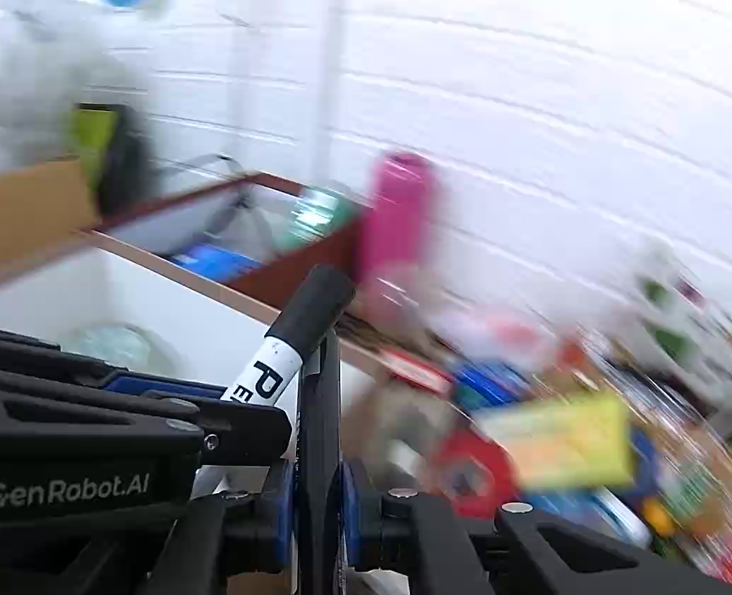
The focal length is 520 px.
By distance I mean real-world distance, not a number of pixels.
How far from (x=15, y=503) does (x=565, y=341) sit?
449mm

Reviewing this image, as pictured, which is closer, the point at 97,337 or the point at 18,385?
the point at 18,385

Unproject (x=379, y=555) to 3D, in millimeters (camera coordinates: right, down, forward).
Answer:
(3, 47, 89)

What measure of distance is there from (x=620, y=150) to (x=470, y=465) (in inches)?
13.16

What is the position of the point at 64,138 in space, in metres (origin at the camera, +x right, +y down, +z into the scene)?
(-0.472, -0.264, 0.719)

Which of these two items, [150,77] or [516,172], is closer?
[516,172]

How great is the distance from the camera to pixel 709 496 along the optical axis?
307 millimetres

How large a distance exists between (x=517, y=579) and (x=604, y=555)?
0.049 feet

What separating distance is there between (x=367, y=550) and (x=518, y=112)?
20.16 inches

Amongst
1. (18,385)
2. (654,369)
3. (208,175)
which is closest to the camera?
(18,385)

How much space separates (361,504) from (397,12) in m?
0.581

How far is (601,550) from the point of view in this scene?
7.2 centimetres

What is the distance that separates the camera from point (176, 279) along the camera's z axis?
1.319 feet

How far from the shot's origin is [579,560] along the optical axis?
73mm

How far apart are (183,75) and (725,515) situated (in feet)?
2.880

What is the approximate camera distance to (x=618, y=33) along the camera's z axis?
427mm

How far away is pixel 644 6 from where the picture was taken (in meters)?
0.401

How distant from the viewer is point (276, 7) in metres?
0.624

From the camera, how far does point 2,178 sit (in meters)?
0.591

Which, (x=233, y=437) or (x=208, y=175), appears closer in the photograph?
(x=233, y=437)

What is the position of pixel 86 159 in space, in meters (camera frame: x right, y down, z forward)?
(-0.434, -0.227, 0.733)

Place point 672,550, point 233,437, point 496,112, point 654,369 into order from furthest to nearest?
point 496,112
point 654,369
point 672,550
point 233,437

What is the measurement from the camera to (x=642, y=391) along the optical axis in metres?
0.380
